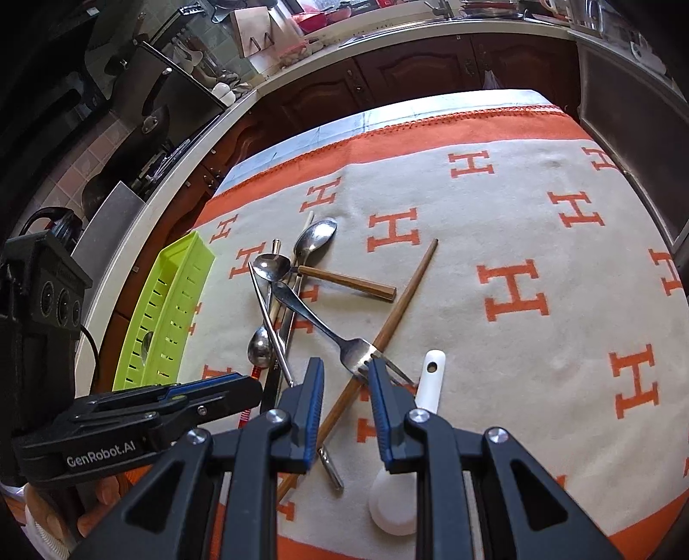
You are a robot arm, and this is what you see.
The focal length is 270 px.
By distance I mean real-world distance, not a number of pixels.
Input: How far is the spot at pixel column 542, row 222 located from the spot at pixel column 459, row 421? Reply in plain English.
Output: A string stretched from the spot at pixel column 542, row 222 to the spot at pixel column 459, row 421 would measure 16.5cm.
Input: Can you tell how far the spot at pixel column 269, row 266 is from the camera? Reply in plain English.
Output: The spot at pixel column 269, row 266 has a depth from the camera of 24.6cm.
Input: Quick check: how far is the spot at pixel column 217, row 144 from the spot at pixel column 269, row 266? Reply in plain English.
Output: Measured in 3D, the distance from the spot at pixel column 217, row 144 to the spot at pixel column 269, row 266 is 56.2cm.
